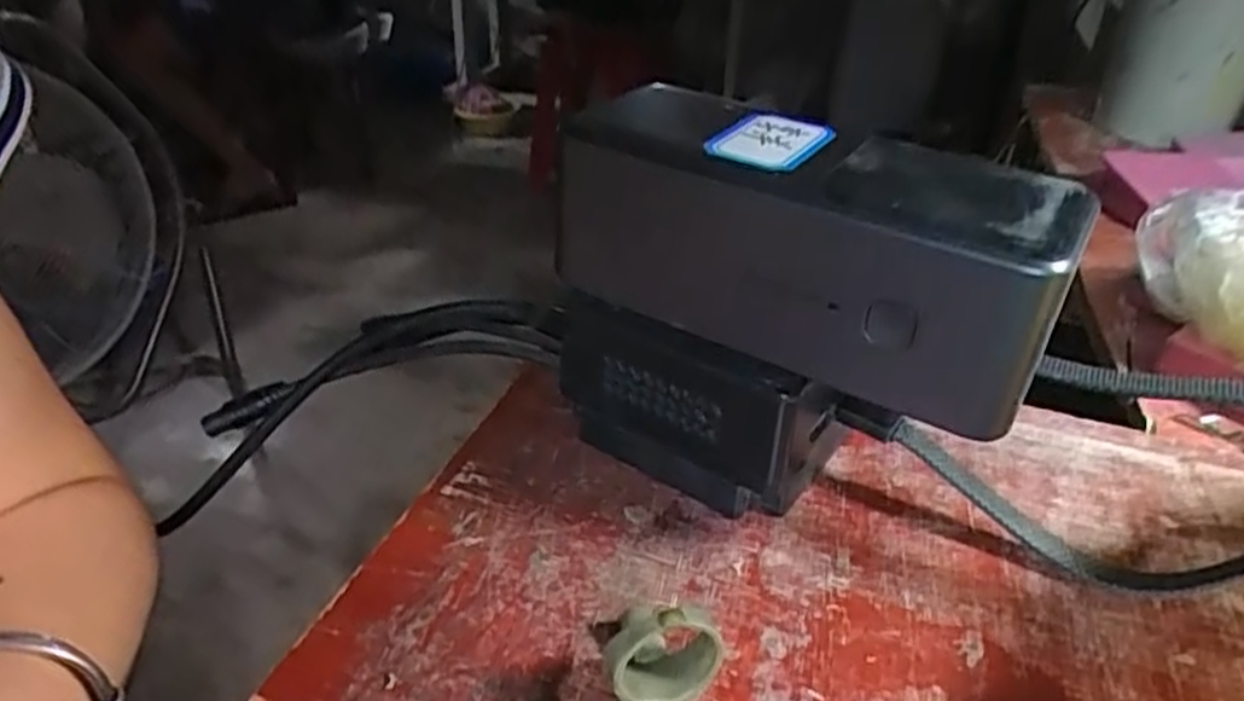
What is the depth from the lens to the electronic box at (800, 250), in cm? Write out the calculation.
Edges: (562, 141), (1056, 322)
Real size parallel to the image plane: about 13.6 cm
Size in the image = sqrt((1056 - 562)^2 + (322 - 141)^2) = 526 px
Focal length: about 830 px
Distance = focal length * real size / size in the image = 830 * 13.6 / 526 = 21.5 cm
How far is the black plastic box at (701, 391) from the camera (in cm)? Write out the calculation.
Edges: (561, 353), (828, 460)
Real size parallel to the image plane: about 8.7 cm
Size in the image = sqrt((828 - 561)^2 + (460 - 353)^2) = 288 px
Distance = focal length * real size / size in the image = 830 * 8.7 / 288 = 25.1 cm
